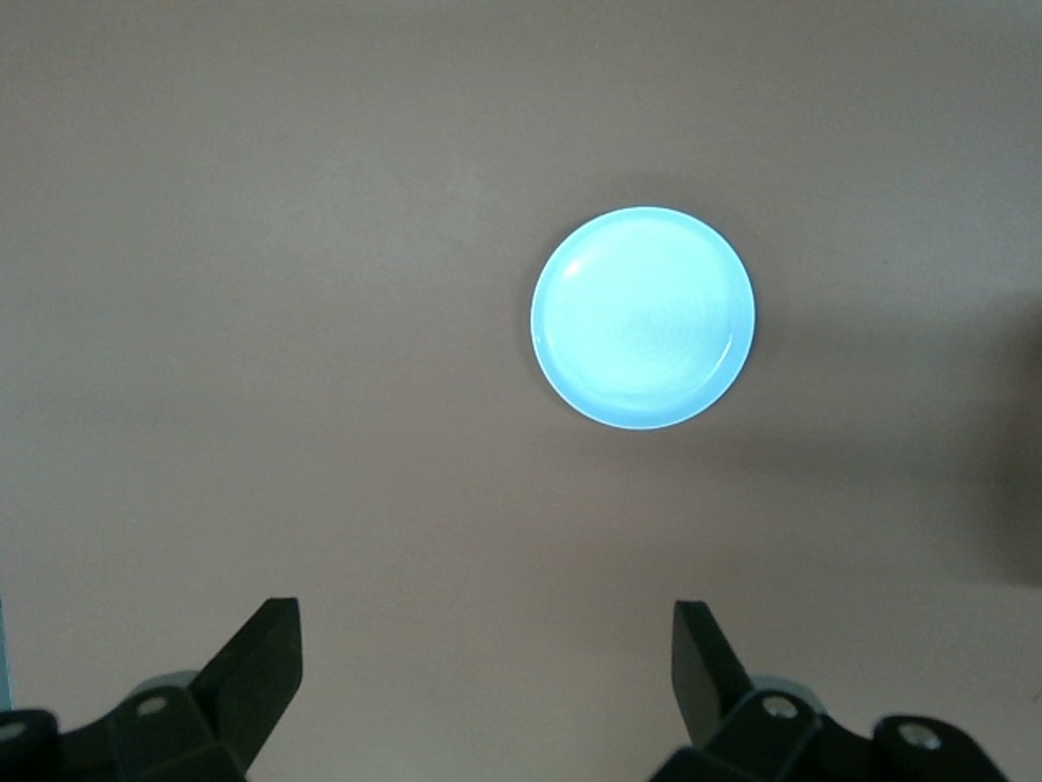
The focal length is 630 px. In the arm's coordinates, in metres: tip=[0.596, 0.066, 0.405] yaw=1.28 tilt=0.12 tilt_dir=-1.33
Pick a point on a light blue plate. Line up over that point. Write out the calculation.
Light blue plate: pixel (643, 318)
Where the gripper would land: (563, 398)
Offset right in the image ≈ 0.070 m
Offset up in the image ≈ 0.070 m
Image right, in the arm's axes = (cos(yaw), sin(yaw)) = (cos(1.28), sin(1.28)) = (0.287, 0.958)
Image up, in the arm's axes = (-sin(yaw), cos(yaw)) = (-0.958, 0.287)
Move = offset right × image right + offset up × image up = 0.070 × (0.287, 0.958) + 0.070 × (-0.958, 0.287) = (-0.047, 0.087) m
Target = tip + move = (0.596, 0.066) + (-0.047, 0.087) = (0.549, 0.153) m
Length of the move = √((-0.047)² + 0.087²) = 0.099 m
Lined up to begin with (within 0.02 m)? 0.099 ≥ 0.02, so no
